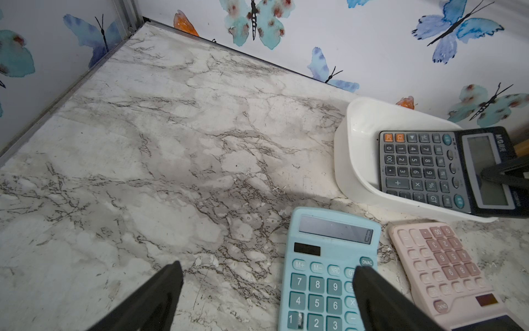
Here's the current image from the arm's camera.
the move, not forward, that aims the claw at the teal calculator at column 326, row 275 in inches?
right: 2.7 inches and down: 4.5 inches
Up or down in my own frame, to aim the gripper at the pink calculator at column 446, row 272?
down
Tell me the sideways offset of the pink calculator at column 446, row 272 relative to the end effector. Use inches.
right: 9.8 inches
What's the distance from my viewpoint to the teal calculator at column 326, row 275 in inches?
approx. 8.6 inches
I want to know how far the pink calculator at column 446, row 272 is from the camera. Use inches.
approx. 10.0 inches
